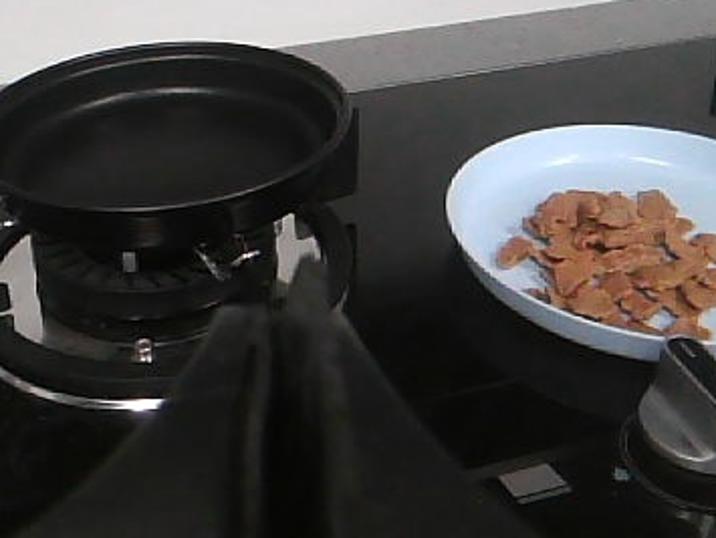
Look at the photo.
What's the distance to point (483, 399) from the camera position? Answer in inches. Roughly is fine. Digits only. 16
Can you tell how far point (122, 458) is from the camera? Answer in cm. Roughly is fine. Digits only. 8
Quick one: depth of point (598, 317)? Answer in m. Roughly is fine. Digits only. 0.43
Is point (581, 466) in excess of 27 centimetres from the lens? yes
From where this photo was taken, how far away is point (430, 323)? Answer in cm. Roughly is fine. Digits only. 45
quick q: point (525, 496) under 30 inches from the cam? yes
